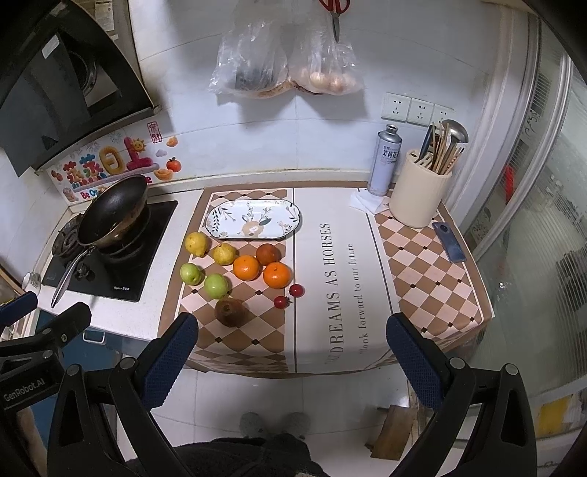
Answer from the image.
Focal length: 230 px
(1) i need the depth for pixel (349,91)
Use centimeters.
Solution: Close to 44.5 cm.
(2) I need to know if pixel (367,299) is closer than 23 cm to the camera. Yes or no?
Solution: No
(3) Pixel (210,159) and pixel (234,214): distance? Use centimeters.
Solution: That's roughly 23.0 cm.
